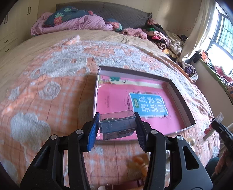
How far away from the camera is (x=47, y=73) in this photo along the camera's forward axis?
24.1 centimetres

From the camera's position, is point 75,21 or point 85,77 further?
point 75,21

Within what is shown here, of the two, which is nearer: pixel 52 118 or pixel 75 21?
pixel 52 118

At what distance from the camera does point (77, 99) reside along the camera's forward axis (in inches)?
8.38

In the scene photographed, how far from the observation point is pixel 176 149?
48 millimetres

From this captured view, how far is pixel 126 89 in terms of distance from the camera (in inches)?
11.13

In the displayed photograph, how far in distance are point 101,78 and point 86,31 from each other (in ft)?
3.164

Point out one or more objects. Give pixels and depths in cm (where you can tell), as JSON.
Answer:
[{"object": "tray", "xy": [180, 97], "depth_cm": 27.8}, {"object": "bed", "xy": [43, 82], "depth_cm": 21.0}, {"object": "small clear box", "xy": [117, 124]}]

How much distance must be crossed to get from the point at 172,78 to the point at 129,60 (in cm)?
27.5

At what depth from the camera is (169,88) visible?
33.8 cm

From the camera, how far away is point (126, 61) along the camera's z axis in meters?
0.422

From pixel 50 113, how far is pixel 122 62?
0.365 meters

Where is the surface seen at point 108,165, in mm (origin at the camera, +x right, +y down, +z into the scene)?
(-14, 136, 129)

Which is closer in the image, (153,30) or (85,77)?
(85,77)

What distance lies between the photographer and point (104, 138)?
0.105 metres

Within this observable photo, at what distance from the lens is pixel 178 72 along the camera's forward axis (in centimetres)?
54.6

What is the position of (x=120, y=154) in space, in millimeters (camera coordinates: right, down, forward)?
(9, 122, 148)

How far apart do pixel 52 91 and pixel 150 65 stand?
1.609 feet
